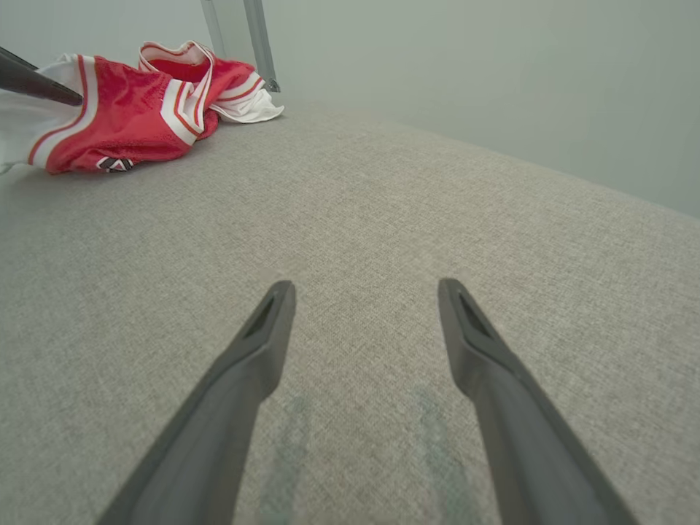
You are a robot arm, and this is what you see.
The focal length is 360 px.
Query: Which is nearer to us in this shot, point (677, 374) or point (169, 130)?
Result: Point (677, 374).
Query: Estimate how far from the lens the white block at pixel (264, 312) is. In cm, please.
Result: The camera can't see the white block from here.
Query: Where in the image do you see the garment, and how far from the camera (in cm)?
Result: (120, 116), 30.7 cm
